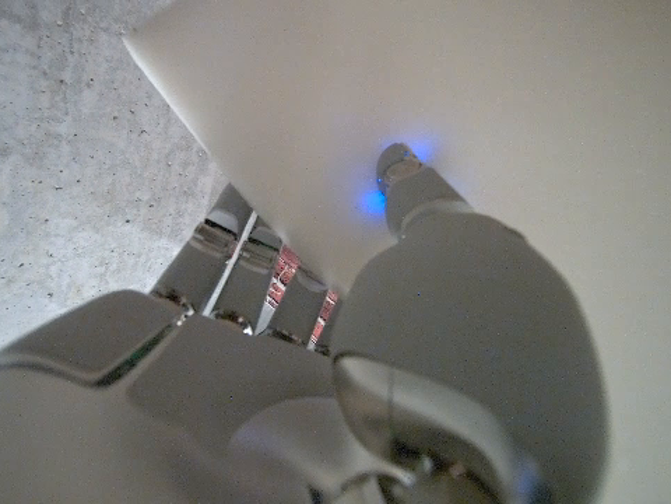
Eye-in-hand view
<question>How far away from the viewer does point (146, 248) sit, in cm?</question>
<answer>71.5 cm.</answer>
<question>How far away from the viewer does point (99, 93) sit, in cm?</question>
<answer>45.8 cm.</answer>
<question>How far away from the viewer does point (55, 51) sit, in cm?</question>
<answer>39.2 cm.</answer>
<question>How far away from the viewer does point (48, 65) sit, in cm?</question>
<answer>39.2 cm.</answer>
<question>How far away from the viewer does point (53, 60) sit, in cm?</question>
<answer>39.6 cm.</answer>
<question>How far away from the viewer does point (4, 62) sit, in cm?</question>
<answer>35.9 cm.</answer>
